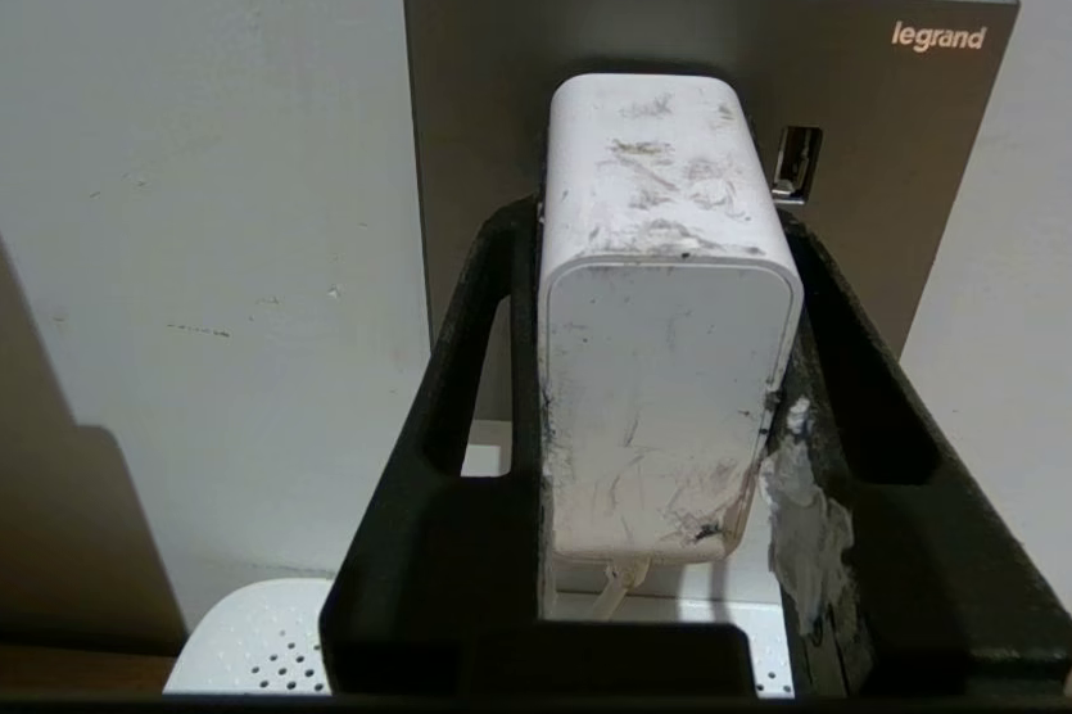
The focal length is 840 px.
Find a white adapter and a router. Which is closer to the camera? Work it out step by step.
White adapter: pixel (670, 303), depth ≈ 9.5 cm
Router: pixel (263, 638), depth ≈ 21.1 cm
Comparison: 9.5 < 21.1
Closer: white adapter
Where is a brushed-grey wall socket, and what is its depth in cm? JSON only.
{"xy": [881, 123], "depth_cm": 13.1}
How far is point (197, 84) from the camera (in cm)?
14.8
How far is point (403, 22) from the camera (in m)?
0.138
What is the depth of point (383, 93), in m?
0.145
